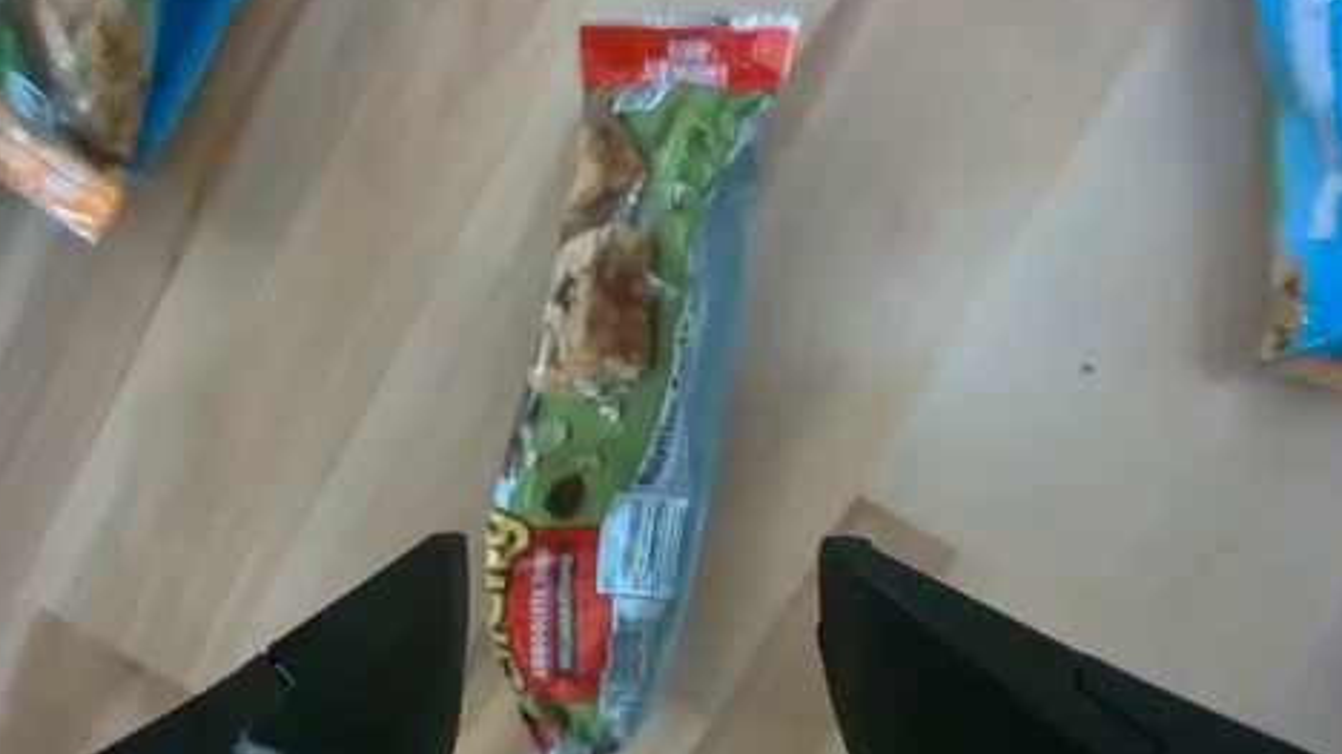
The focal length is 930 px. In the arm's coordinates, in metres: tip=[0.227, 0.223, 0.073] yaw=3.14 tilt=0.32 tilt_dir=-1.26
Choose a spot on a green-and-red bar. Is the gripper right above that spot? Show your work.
Green-and-red bar: at (615, 388)
Spot straight below the gripper: (649, 519)
Gap right in the picture ~ -0.005 m
Gap up in the picture ~ 0.021 m
Picture right, in the arm's axes = (cos(yaw), sin(yaw)) = (cos(3.14), sin(3.14)) = (-1.000, 0.002)
Picture up, in the arm's axes = (-sin(yaw), cos(yaw)) = (-0.002, -1.000)
Move = gap right * picture right + gap up * picture up = -0.005 * (-1.000, 0.002) + 0.021 * (-0.002, -1.000) = (0.005, -0.021) m
New position = tip + move = (0.227, 0.223) + (0.005, -0.021) = (0.232, 0.202) m
Distance to move = sqrt(0.005**2 + (-0.021)**2) = 0.022 m
Lined up (within 0.02 m)? 0.022 >= 0.02, so no
